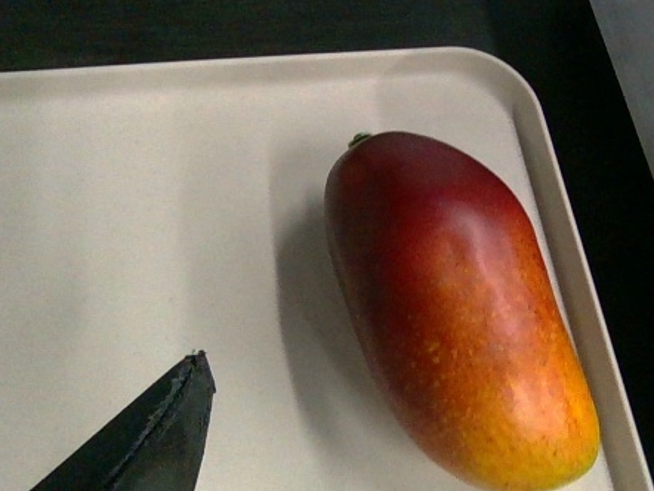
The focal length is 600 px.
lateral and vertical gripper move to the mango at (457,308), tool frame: Right by 0.3in; down by 0.9in.
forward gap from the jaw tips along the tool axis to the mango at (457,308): 1.8in.
